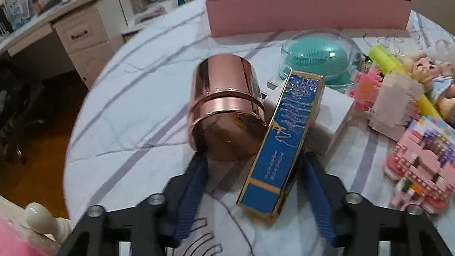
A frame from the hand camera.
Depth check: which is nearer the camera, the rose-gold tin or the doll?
The rose-gold tin

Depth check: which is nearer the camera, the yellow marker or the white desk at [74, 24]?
The yellow marker

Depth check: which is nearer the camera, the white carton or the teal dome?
The white carton

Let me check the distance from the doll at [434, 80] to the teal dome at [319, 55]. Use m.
Roughly 0.101 m

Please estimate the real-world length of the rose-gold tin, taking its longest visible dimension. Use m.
Roughly 0.067 m

